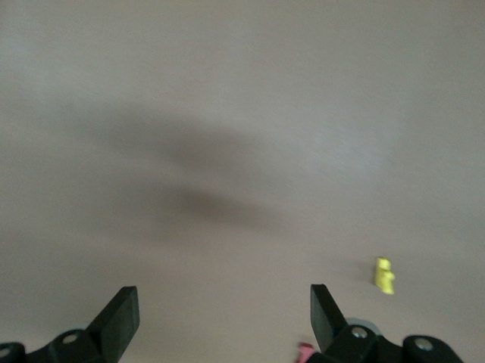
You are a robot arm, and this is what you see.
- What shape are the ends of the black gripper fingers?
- They are angular, with flat sides and straight edges.
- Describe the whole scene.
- A plain, pale grey-beige surface fills most of the view, with soft dark shadows across it. Two black gripper fingers reach in from the bottom edge. A small yellow object lies on the right, and part of a pinkish-red object shows near the right-hand finger.
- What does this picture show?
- It shows a black robotic gripper over a mostly bare, pale surface with a small yellow object and a partly hidden pinkish-red one.
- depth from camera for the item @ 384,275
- 32.7 cm
